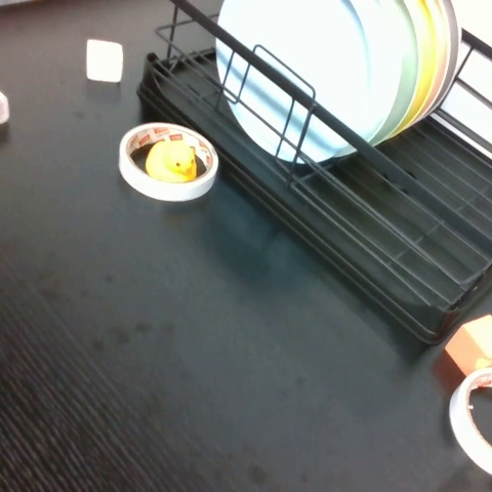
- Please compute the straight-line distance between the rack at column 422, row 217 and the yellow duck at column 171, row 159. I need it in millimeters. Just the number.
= 264
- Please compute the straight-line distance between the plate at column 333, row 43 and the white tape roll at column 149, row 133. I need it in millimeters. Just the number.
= 197
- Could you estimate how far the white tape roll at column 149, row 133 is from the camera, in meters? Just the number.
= 0.608
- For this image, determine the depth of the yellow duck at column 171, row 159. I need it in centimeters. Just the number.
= 58.4
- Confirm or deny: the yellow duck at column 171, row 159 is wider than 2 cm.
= Yes.
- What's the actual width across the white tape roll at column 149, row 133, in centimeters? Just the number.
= 9.1
